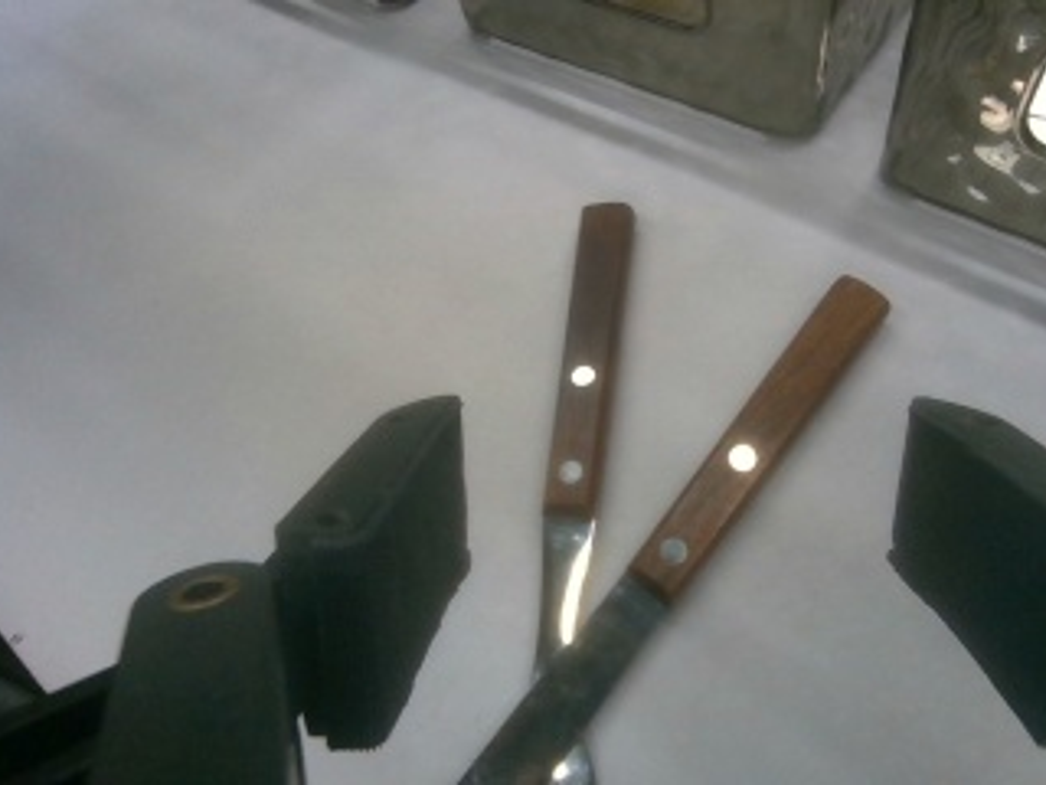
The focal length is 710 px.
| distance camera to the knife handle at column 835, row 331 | 18.2 centimeters |
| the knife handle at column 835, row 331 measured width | 1.4 centimeters |
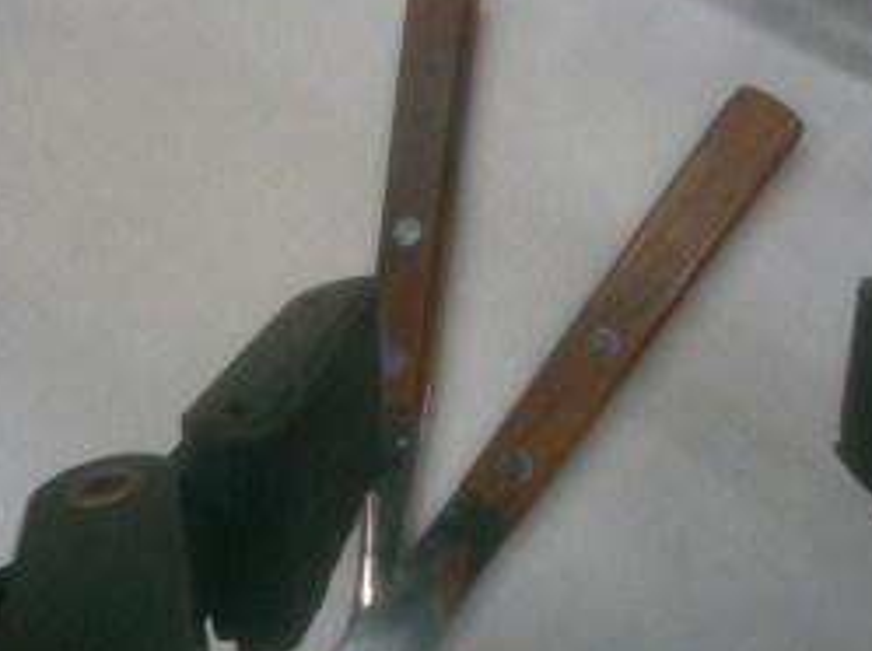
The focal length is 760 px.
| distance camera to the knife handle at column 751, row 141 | 15.1 centimeters |
